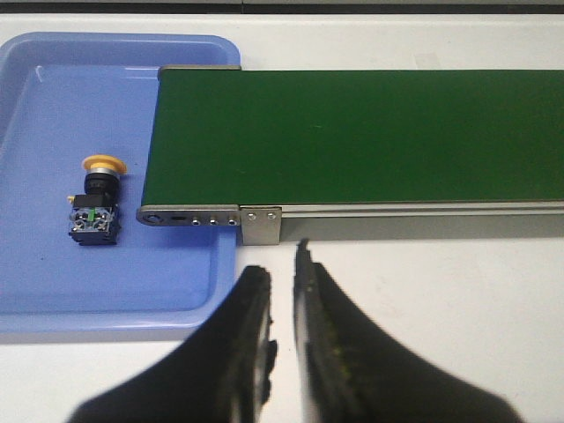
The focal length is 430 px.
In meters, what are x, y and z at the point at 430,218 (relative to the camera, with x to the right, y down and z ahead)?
(0.142, 0.026, 0.416)

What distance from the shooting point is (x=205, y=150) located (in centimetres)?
37.1

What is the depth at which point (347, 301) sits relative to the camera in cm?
8.9

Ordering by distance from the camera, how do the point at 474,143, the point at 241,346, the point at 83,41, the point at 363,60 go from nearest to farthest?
the point at 241,346, the point at 474,143, the point at 83,41, the point at 363,60

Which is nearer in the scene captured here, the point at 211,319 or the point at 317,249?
the point at 211,319

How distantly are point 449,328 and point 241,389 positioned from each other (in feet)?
1.105

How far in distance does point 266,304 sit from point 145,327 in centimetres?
27.2

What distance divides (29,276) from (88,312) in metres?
0.067

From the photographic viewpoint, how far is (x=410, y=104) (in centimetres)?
40.1

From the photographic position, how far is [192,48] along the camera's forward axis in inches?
19.39

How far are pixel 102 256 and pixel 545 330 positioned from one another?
385 millimetres

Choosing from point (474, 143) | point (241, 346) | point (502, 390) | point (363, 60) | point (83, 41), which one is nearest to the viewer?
point (241, 346)

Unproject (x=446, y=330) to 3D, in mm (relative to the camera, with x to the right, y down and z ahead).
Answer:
(136, 116, 363)

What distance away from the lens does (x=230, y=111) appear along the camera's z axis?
0.393 metres

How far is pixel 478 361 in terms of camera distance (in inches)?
13.83

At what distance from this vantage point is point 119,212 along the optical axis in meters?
0.409

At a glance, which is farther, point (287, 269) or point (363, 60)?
point (363, 60)

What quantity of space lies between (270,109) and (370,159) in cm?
10.2

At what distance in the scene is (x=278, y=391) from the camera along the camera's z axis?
33.7 centimetres

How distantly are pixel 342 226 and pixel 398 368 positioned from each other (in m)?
0.347

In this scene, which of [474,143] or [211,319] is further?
[474,143]

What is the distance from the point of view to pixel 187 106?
15.58 inches

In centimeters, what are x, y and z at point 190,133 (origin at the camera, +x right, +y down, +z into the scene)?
(-8.1, -5.1, 38.0)
